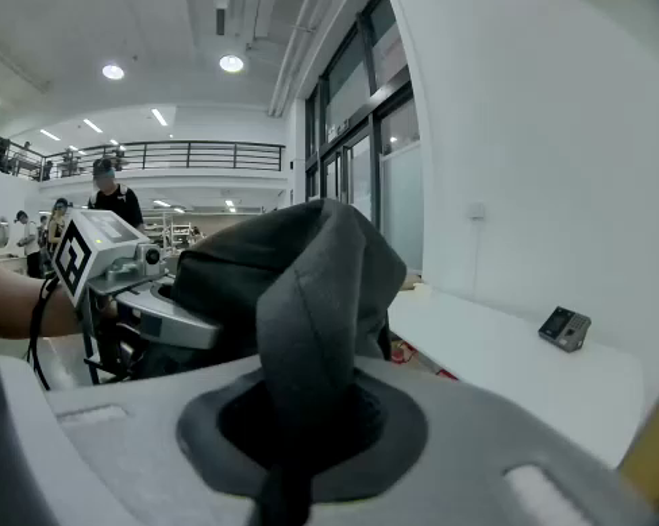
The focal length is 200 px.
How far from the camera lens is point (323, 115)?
3.670 meters

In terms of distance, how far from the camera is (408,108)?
1.780 metres

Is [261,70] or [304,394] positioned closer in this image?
[304,394]

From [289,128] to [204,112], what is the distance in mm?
2624

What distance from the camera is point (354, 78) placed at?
8.642ft

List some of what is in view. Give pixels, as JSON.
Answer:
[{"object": "table", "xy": [516, 360]}]

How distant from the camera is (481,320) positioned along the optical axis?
92.7 centimetres

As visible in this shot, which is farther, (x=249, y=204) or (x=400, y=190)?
(x=249, y=204)

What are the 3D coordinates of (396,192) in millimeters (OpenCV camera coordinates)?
(737, -756, 2116)

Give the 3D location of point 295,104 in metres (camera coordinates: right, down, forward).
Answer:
(-0.773, -4.008, 4.256)

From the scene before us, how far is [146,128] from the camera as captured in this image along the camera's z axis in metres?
3.750

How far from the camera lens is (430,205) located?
1.317 m

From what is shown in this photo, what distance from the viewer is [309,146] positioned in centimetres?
443.8

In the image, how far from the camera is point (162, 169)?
12.941ft

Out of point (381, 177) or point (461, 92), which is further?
point (381, 177)

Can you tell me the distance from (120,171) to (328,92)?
5676mm

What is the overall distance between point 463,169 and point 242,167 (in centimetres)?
536.6

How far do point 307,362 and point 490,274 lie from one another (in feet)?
4.195
